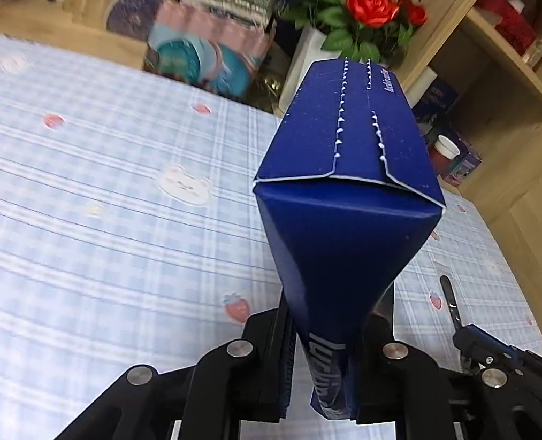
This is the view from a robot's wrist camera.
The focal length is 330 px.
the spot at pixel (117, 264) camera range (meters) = 0.27
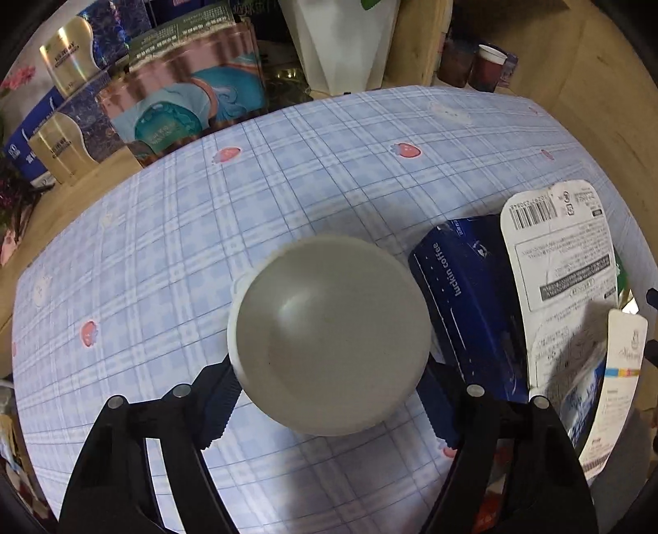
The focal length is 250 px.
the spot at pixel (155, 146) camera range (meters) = 0.24
